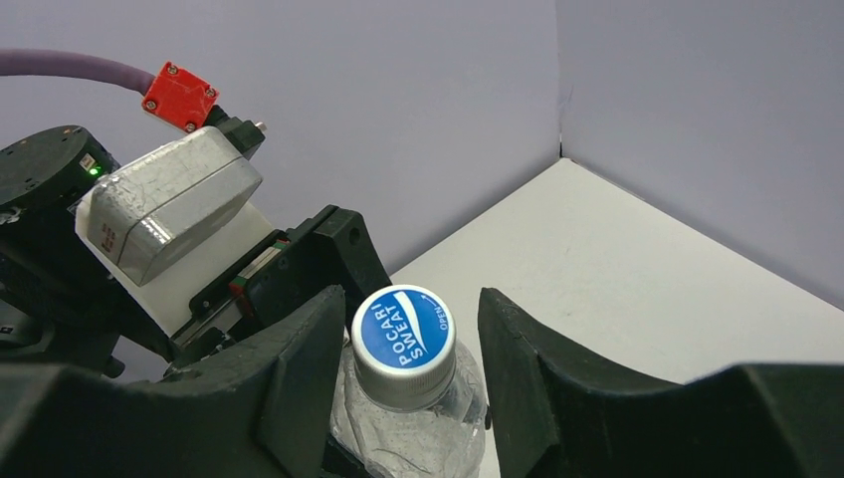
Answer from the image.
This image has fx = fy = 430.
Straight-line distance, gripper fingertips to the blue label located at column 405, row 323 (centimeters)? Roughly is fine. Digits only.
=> 3
